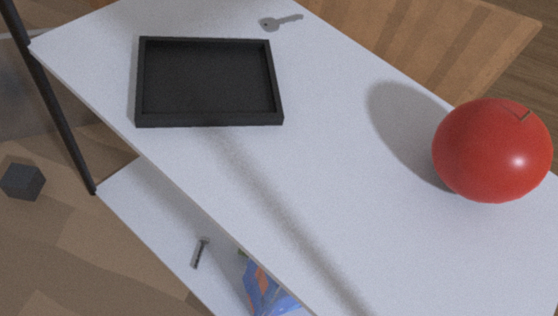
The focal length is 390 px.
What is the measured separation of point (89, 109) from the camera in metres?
0.592

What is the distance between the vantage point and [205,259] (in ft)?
1.751

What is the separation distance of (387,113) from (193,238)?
32.3 centimetres

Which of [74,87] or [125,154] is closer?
[74,87]

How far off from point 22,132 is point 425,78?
2.819 ft

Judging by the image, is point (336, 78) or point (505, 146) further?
point (336, 78)

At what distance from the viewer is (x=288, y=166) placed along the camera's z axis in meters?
0.315

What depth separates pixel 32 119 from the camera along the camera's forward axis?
1.852ft

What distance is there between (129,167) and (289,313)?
0.314m

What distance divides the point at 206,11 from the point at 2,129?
0.375 m

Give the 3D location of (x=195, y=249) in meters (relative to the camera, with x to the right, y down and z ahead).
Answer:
(-0.114, 0.125, 0.539)

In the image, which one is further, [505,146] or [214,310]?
[214,310]

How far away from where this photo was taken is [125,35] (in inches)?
14.37

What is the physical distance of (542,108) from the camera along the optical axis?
6.941ft

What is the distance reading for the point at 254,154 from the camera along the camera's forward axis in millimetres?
316

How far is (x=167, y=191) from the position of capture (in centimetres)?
57.9

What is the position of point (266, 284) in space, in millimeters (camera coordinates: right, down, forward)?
(-13, 129, 402)
